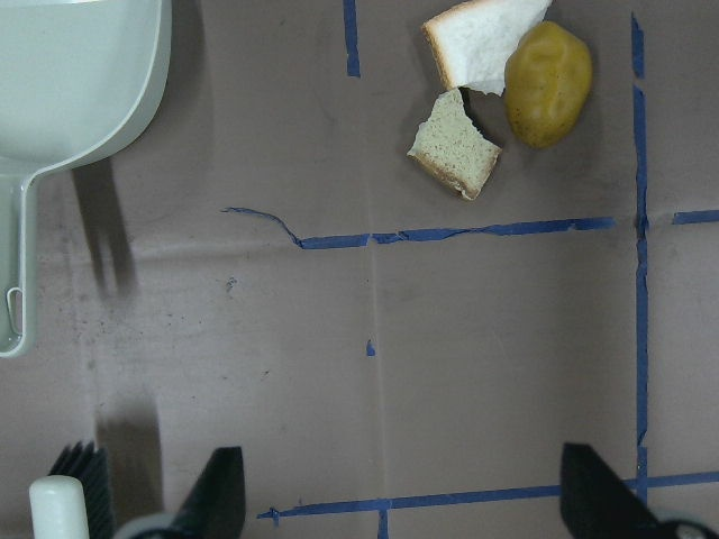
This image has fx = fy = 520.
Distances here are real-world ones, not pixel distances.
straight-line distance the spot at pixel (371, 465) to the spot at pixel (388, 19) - 15.1 in.
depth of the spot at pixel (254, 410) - 18.2 in.
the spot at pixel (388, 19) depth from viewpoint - 16.9 in.
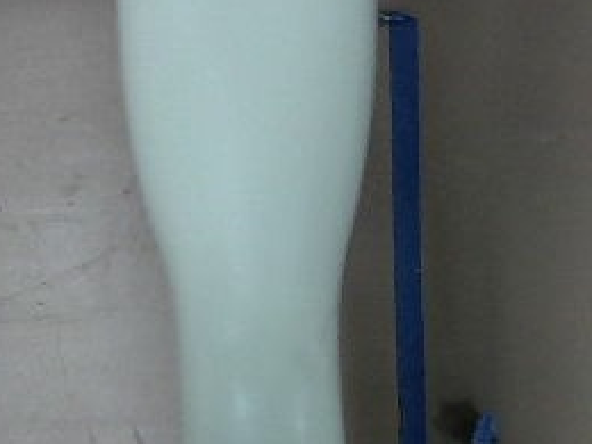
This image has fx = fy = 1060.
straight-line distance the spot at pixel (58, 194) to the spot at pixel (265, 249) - 9.8 in.
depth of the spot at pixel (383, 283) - 15.5 in.
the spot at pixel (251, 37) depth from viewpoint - 5.8 in.
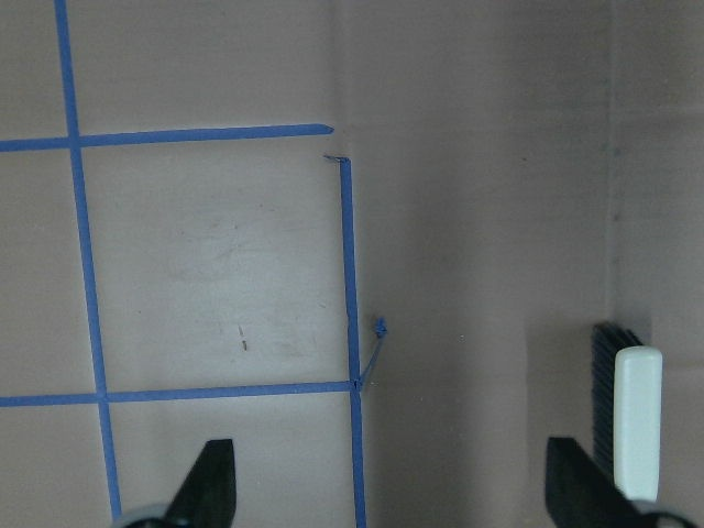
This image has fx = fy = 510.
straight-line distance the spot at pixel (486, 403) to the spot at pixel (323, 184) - 10.2 in.
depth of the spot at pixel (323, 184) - 18.2 in.
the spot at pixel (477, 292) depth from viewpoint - 18.7 in.
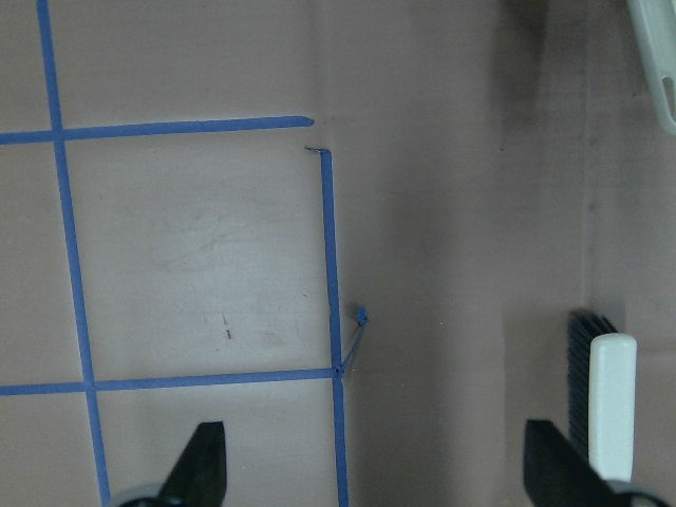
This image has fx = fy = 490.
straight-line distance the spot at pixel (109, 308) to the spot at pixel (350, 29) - 13.4 in.
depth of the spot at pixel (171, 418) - 19.0 in.
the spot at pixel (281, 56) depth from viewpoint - 17.2 in.
